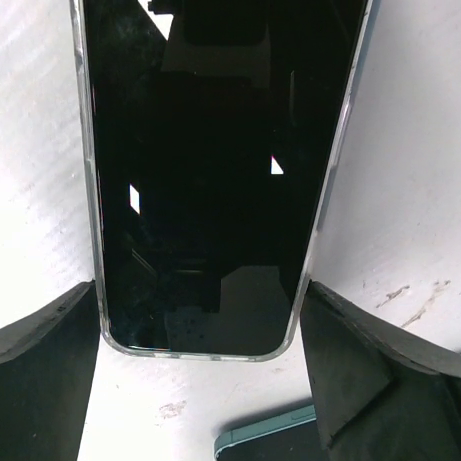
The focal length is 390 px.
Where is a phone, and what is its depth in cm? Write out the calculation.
Position in the image: (214, 122)
Endpoints: (87, 180), (325, 180)
Size in pixels = 325 - 87 = 238 px
Real size ≈ 7.1 cm
Depth = focal length * real size / size in pixels = 390 * 7.1 / 238 = 11.6 cm
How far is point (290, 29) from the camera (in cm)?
9.6
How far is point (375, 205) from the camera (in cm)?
12.9
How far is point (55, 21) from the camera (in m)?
0.107
